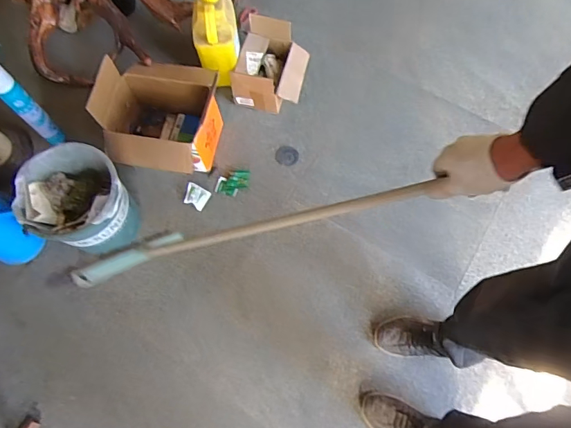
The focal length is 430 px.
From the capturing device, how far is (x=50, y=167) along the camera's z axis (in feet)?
3.856

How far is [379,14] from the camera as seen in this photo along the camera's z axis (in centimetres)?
167.6

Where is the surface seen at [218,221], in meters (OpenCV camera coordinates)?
(-0.209, 0.023, 1.356)

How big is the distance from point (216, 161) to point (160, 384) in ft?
2.239

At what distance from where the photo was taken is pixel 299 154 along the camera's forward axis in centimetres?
143.8

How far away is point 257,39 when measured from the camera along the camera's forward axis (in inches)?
59.32

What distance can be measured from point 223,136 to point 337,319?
2.265 feet

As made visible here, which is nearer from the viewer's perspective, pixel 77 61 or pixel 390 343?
pixel 390 343

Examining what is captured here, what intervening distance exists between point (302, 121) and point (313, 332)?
0.701 m

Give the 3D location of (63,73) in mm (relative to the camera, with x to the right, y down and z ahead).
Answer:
(-762, -483, 1497)

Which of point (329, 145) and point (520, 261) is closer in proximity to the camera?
point (520, 261)

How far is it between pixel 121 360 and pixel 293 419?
0.493 m

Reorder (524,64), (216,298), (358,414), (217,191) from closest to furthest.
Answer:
(358,414) < (216,298) < (217,191) < (524,64)

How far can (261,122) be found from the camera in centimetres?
149.0

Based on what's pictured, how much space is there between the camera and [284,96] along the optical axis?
55.47 inches

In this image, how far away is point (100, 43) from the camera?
1.648m

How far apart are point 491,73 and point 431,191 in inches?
46.57

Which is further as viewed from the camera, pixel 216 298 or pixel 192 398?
pixel 216 298

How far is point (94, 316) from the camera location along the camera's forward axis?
1.242m

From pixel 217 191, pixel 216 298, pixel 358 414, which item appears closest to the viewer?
pixel 358 414

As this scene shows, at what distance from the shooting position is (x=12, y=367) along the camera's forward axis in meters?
1.184

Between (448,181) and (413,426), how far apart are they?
0.755 metres

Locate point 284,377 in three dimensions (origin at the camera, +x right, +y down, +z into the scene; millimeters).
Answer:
(-4, 442, 1178)
